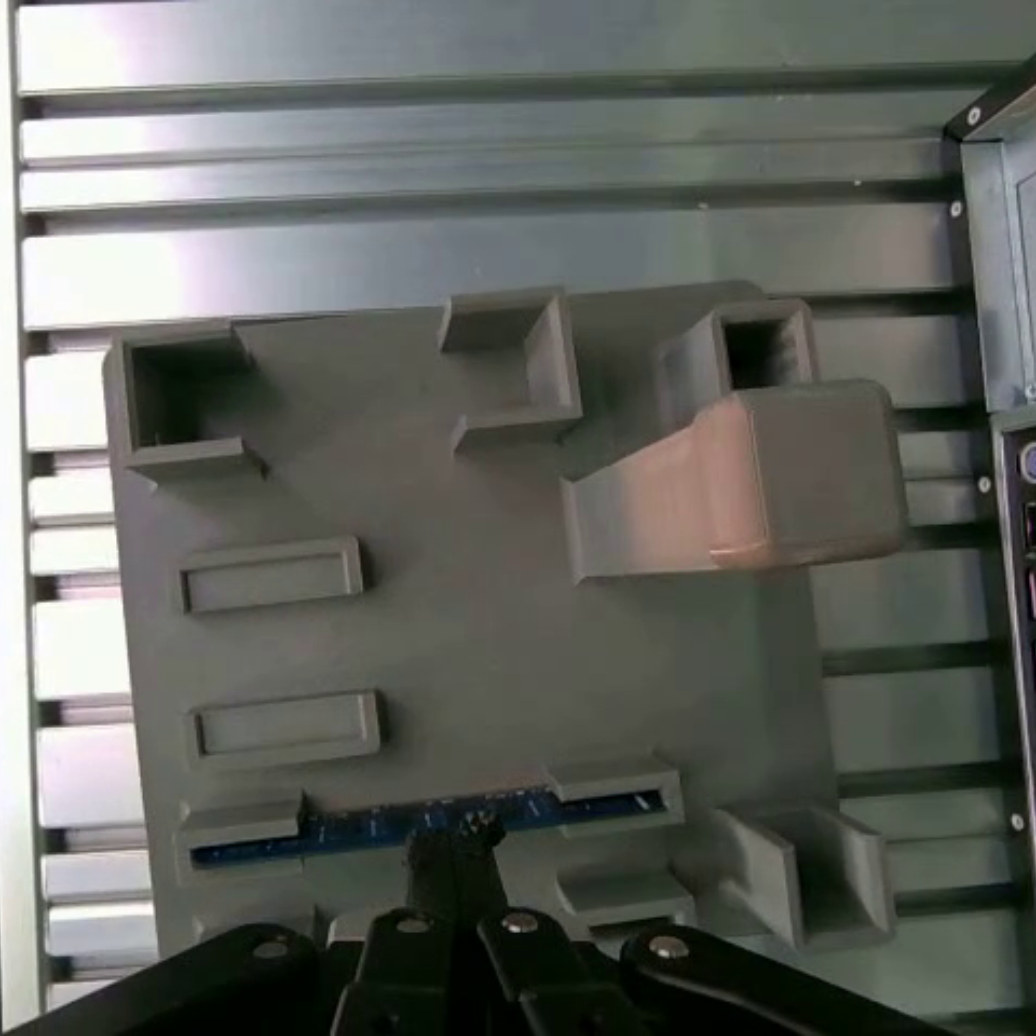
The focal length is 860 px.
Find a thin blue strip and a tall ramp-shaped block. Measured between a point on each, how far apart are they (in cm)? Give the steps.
Thin blue strip: at (355, 827), depth ≈ 24.9 cm
Tall ramp-shaped block: at (745, 484), depth ≈ 13.5 cm
Difference in the image plane ≈ 11.5 cm
Depth difference = 24.9 - 13.5 = 11.4 cm
Distance = sqrt(difference in the image plane^2 + depth difference^2) = sqrt(11.5^2 + 11.4^2) = 16.2 cm
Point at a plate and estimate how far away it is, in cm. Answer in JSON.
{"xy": [575, 691], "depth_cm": 26.8}
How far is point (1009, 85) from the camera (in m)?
0.260
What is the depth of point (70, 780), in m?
0.267
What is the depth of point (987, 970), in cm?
27.5
